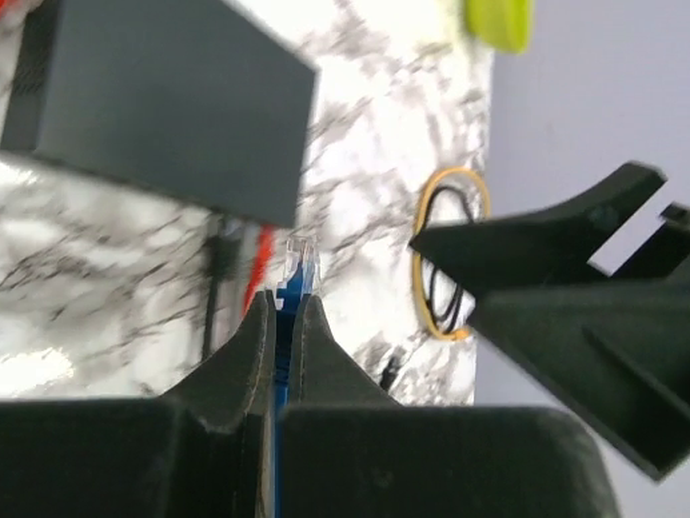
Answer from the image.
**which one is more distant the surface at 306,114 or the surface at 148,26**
the surface at 306,114

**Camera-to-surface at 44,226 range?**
19.9 cm

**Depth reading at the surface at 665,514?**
69.7 cm

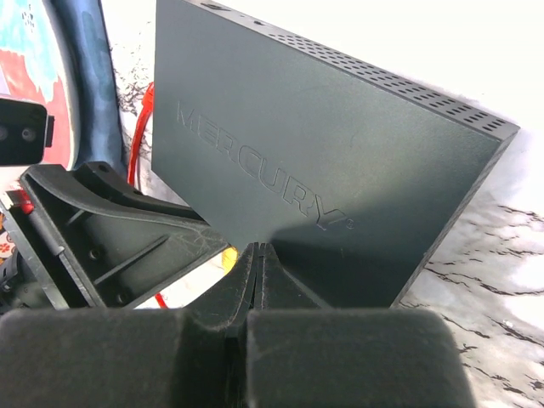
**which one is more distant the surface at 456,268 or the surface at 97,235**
the surface at 97,235

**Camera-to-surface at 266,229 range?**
14.8 cm

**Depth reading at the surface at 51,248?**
18.5 cm

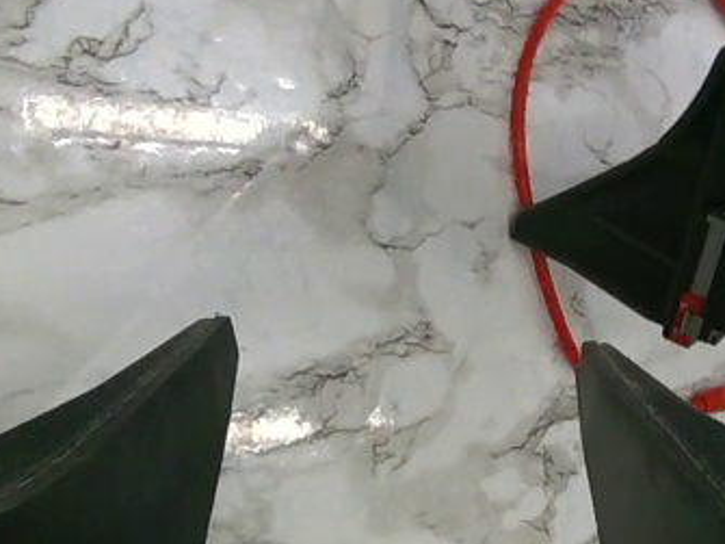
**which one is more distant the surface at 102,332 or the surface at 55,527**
the surface at 102,332

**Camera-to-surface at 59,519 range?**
8.6 cm

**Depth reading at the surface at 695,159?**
28.1 cm

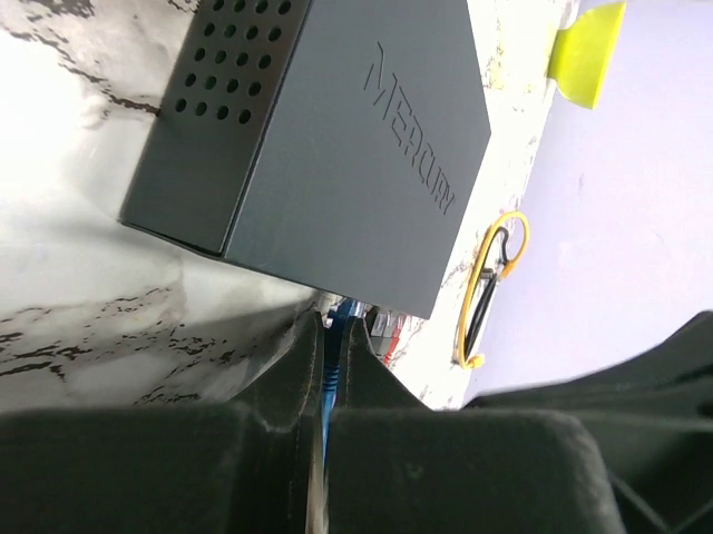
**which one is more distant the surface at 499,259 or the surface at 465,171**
the surface at 499,259

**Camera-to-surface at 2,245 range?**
6.4 cm

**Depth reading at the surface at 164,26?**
7.6 cm

